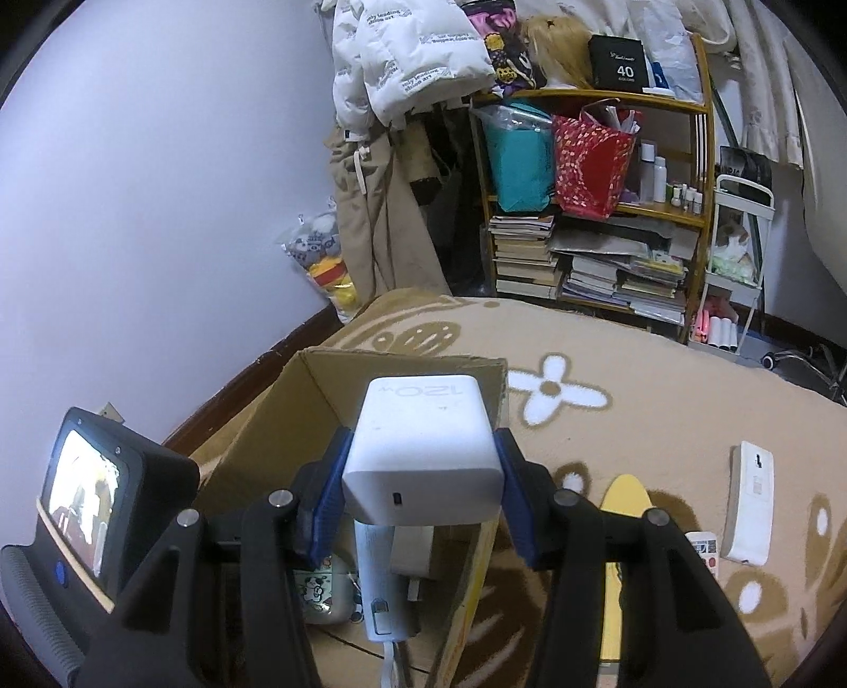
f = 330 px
To get the red gift bag at pixel x=592, y=154 over to the white cube charger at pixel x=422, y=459, would it have to move closer to the camera or farther from the camera?
closer
The white cube charger is the destination. Which way should the red gift bag at pixel x=592, y=154 be pushed: left or right?
left
if the fingers only open to 11 centimetres, is the white cube charger narrow enough for them? (Y/N)
Y
With the white cube charger as the fixed target, is the red gift bag at pixel x=592, y=154 moved down or up in the image?
down
